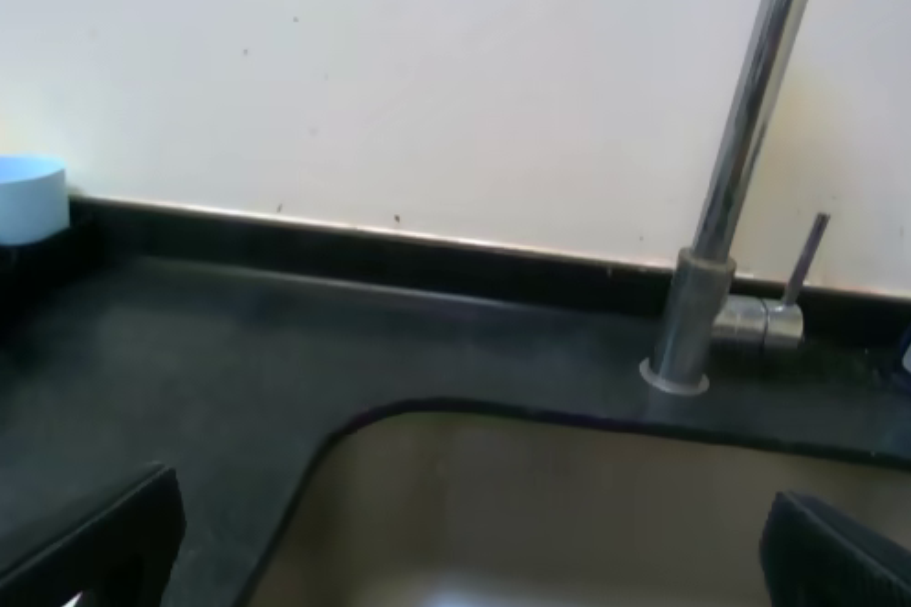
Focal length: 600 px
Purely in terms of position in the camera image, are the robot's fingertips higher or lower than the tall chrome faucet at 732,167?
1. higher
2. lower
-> 2
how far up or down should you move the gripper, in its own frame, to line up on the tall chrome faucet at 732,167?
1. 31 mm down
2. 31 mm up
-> 1
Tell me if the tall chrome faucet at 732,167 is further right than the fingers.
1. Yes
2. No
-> 1
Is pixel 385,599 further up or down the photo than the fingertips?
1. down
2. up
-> 1
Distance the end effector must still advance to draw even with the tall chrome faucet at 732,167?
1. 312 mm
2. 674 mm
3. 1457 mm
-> 1
